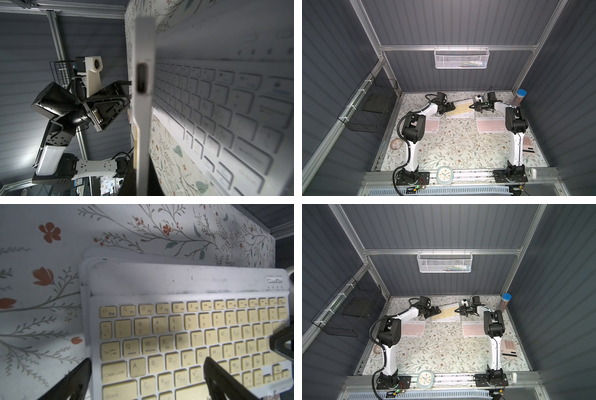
How distant is the yellow keypad at (187, 334) from the gripper fingertips?
a) 4.8 cm
b) 7.6 cm
Answer: a
